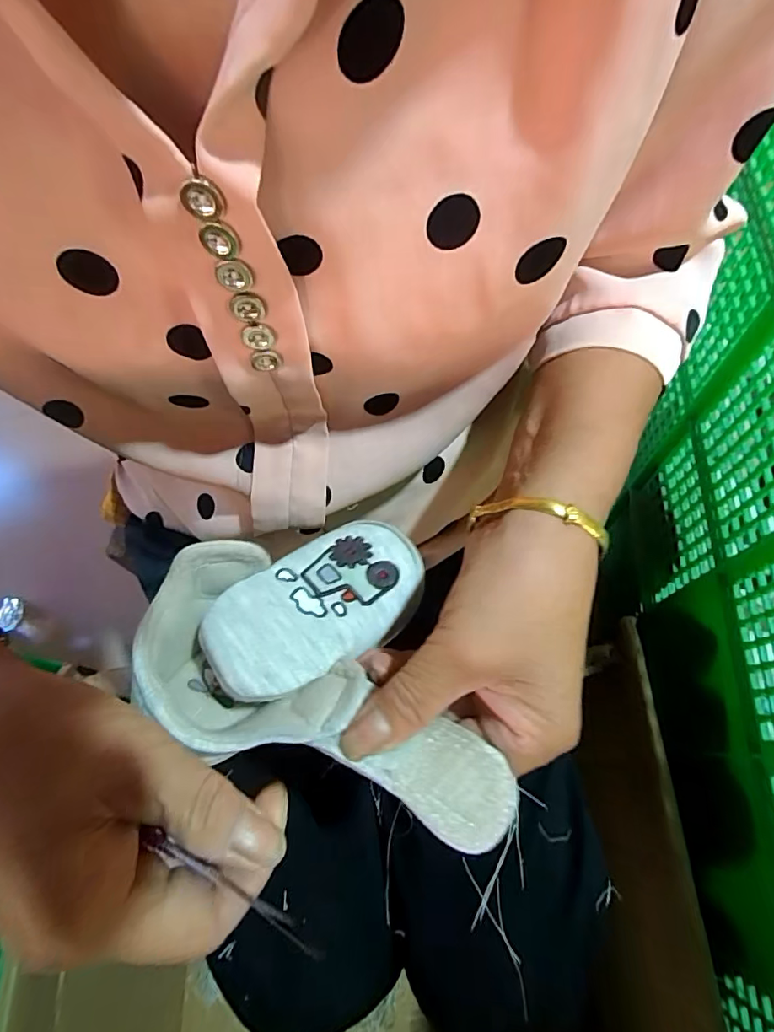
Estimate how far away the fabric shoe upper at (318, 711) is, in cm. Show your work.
Opposite edges: (175, 559), (502, 840)
Real size ≈ 18.1 cm
Size in pixels = √((502 − 175)² + (840 − 559)²) = 431 px
Focal length ≈ 500 px
Depth = focal length × real size ÷ size in pixels = 500 × 18.1 ÷ 431 = 21.0 cm
